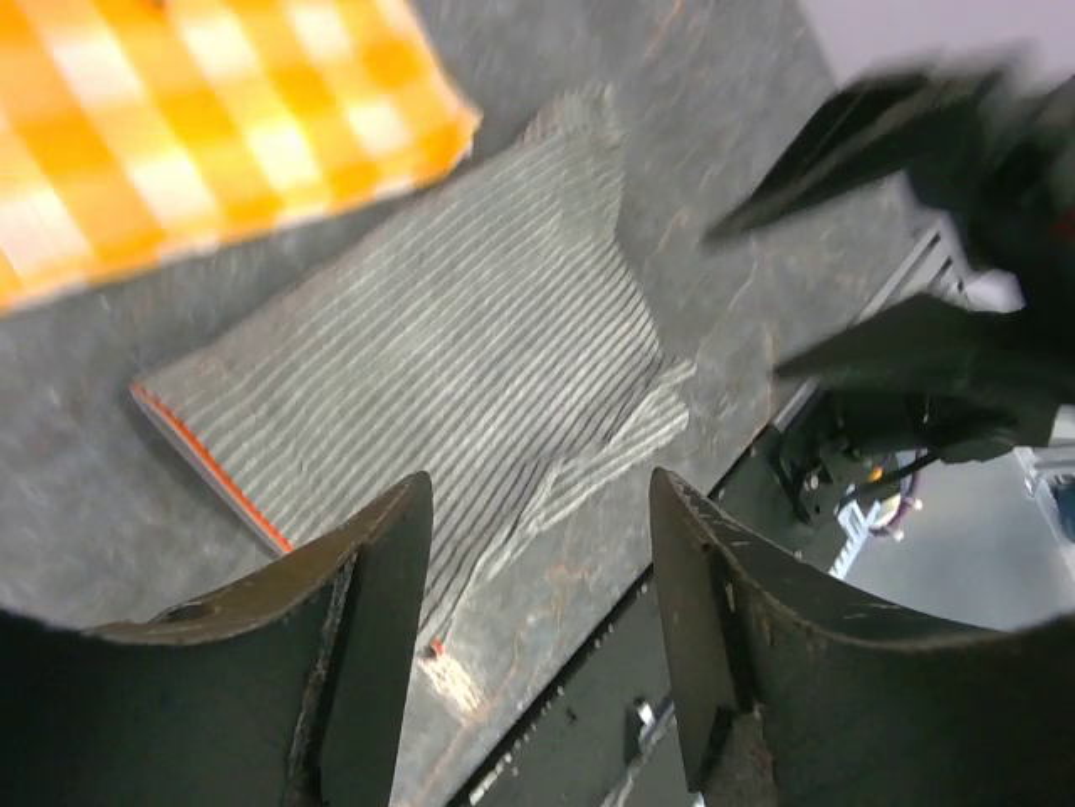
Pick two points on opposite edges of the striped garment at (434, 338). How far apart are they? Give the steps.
Actual size: about 17.0 cm
Endpoints: (368, 239), (555, 520)
Size in pixels = sqrt((555 - 368)^2 + (520 - 239)^2) = 338 px
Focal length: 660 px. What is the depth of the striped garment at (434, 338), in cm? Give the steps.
Distance = focal length * actual size / size in pixels = 660 * 17.0 / 338 = 33.2 cm
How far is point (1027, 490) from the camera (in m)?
0.71
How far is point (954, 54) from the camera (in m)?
0.58
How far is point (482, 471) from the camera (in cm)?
32.9
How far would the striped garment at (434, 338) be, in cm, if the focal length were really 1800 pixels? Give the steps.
Distance = focal length * actual size / size in pixels = 1800 * 17.0 / 338 = 90.5 cm
